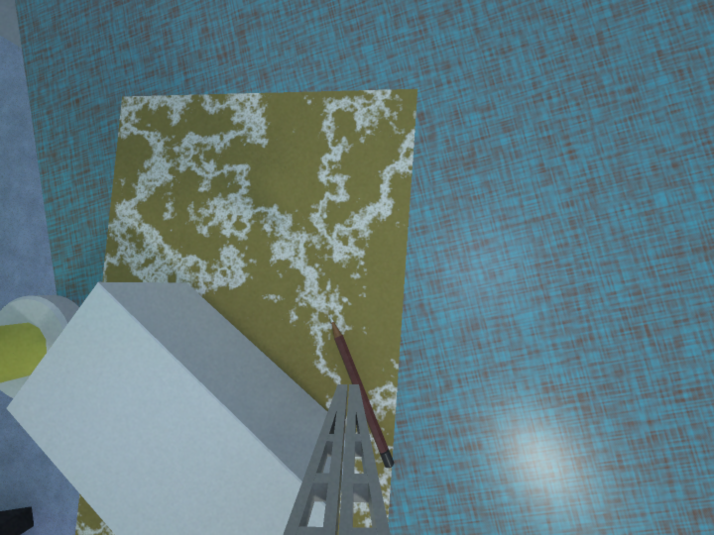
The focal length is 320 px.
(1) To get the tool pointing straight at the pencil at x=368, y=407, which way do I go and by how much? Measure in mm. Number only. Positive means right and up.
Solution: 10, -81
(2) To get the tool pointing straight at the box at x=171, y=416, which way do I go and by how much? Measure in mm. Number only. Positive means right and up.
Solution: -102, -49
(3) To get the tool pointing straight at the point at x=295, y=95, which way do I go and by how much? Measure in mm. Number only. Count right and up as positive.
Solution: -51, 146
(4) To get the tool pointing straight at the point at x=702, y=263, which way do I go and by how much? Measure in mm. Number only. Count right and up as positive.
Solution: 229, 27
